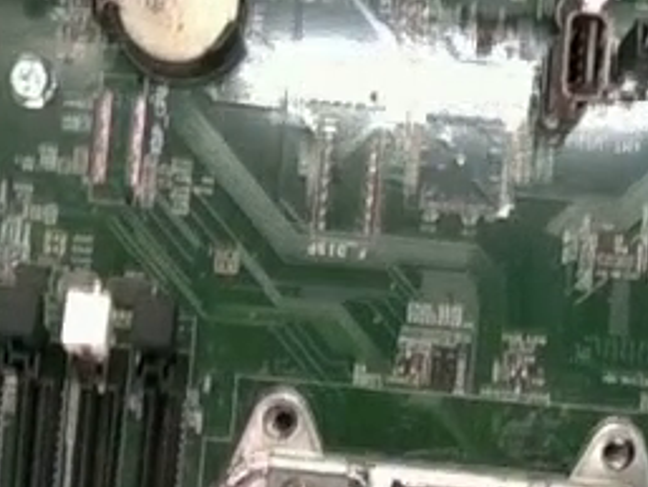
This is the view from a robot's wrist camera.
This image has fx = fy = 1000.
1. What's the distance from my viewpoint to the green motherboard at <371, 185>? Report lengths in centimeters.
17.2cm, roughly.
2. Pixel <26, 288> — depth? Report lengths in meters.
I'd say 0.151m.
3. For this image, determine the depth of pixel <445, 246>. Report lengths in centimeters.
Around 17.0cm.
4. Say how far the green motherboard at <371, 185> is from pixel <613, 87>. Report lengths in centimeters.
Approximately 4.4cm.
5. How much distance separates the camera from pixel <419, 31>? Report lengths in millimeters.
The camera is 176mm from pixel <419, 31>.
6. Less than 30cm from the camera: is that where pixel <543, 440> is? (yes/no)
Yes
